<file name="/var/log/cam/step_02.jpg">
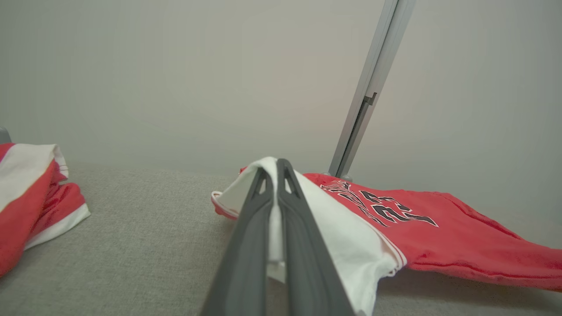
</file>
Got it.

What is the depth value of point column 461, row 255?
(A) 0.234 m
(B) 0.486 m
(A) 0.234 m
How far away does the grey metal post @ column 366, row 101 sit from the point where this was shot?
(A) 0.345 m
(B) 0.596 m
(B) 0.596 m
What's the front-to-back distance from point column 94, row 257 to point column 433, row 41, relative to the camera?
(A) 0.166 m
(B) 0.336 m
(B) 0.336 m
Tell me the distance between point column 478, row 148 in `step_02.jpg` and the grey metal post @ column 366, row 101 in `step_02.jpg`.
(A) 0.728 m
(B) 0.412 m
(B) 0.412 m
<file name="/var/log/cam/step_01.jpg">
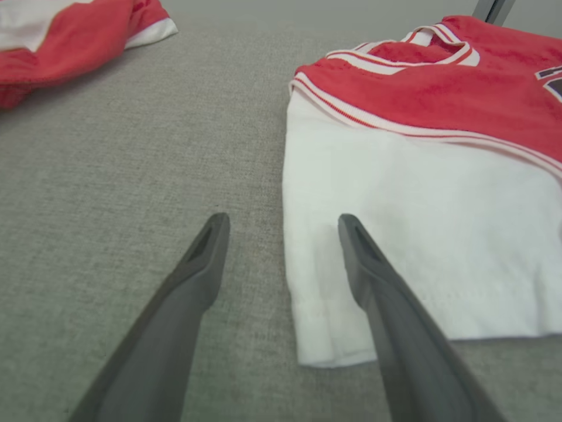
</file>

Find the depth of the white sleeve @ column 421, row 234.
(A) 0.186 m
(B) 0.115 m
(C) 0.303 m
(B) 0.115 m
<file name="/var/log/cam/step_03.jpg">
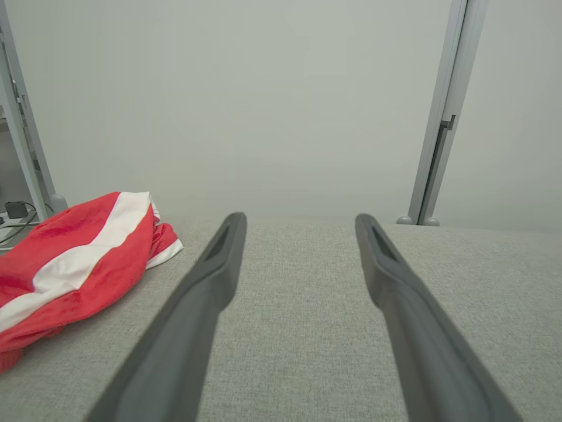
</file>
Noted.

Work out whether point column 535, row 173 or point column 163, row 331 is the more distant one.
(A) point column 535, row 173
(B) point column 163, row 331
(A) point column 535, row 173
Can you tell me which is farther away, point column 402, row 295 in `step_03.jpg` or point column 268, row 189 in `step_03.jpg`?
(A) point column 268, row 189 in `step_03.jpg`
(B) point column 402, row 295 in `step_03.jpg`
(A) point column 268, row 189 in `step_03.jpg`
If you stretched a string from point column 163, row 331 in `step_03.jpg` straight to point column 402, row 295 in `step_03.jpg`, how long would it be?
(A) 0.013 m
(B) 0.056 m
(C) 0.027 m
(B) 0.056 m
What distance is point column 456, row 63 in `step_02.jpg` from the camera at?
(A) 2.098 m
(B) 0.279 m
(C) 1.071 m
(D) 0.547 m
(D) 0.547 m
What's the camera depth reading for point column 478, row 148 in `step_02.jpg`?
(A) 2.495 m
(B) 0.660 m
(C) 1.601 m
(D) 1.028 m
(B) 0.660 m
